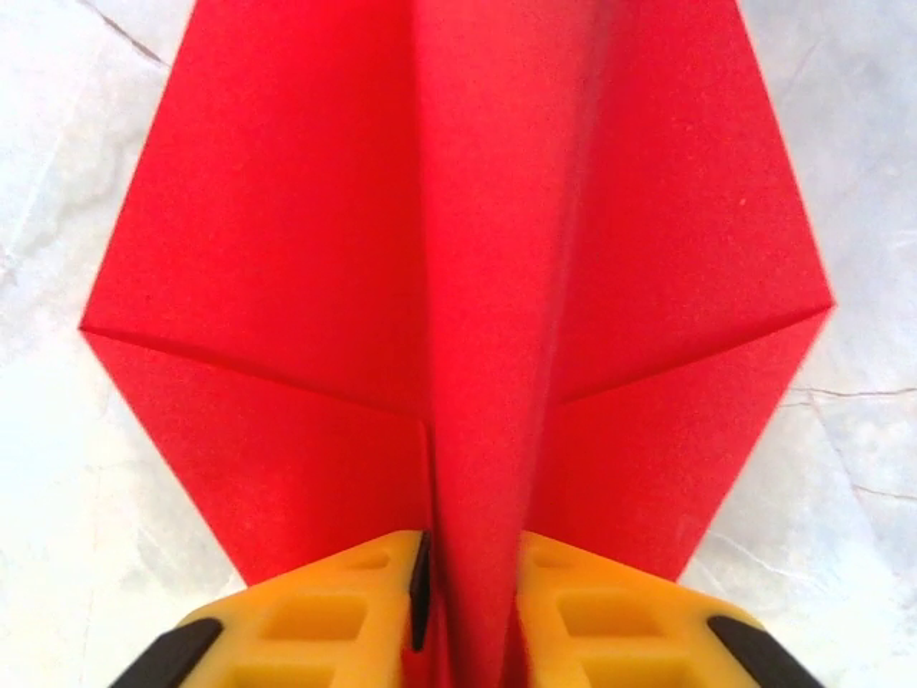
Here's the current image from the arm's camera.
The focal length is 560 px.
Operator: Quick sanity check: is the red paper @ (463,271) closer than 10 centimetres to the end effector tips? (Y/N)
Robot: Y
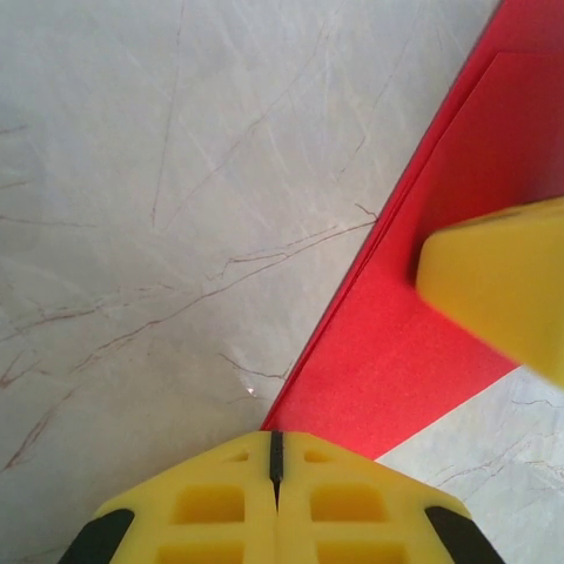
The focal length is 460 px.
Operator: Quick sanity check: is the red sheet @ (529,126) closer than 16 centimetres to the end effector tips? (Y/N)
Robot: Y
